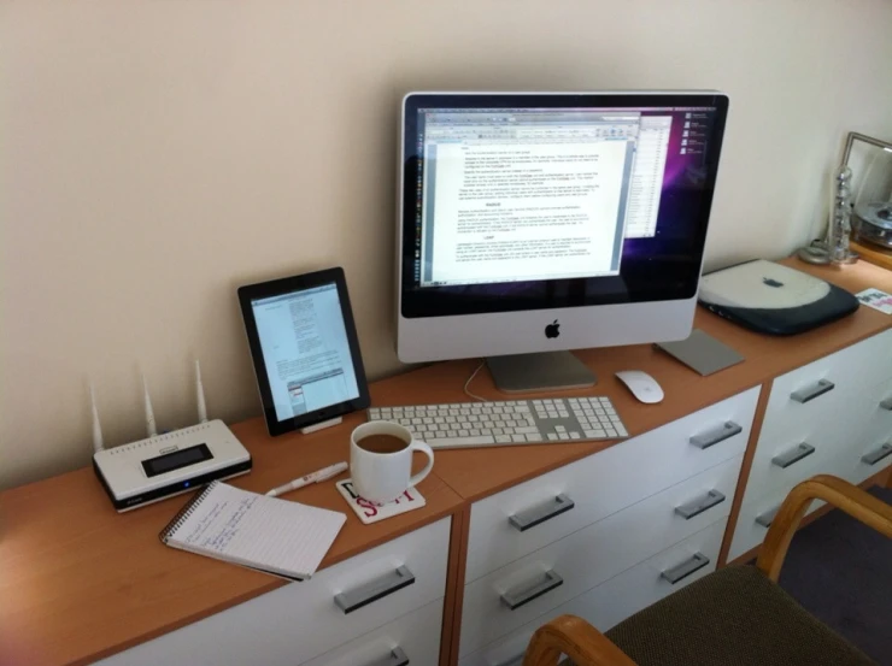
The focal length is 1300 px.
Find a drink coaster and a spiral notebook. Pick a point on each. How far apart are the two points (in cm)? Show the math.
Drink coaster: at (375, 507), depth: about 182.8 cm
Spiral notebook: at (256, 531), depth: about 176.3 cm
Gap in the image plane: about 16.0 cm
Depth gap = 182.8 - 176.3 = 6.5 cm
Distance = sqrt(gap in the image plane^2 + depth gap^2) = sqrt(16.0^2 + 6.5^2) = 17.3 cm
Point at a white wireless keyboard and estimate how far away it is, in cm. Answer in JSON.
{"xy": [506, 422], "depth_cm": 203.0}
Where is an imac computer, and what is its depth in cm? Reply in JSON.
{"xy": [551, 224], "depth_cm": 204.7}
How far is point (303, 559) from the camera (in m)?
1.731
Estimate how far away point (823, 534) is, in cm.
275.6
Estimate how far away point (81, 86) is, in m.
1.723
